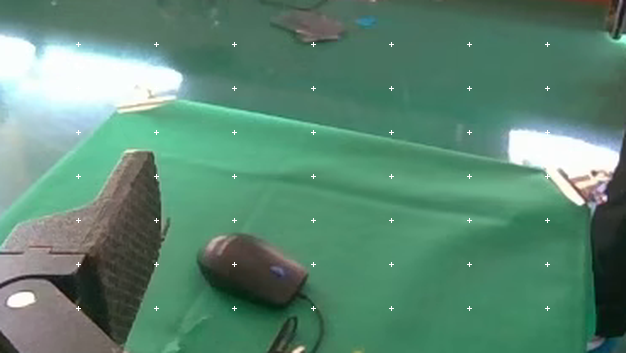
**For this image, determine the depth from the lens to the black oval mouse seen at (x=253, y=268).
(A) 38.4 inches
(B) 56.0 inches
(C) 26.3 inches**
C

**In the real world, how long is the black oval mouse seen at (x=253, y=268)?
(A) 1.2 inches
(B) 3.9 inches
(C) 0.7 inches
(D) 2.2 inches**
B

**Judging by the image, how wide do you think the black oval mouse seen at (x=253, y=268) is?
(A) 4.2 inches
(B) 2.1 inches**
B

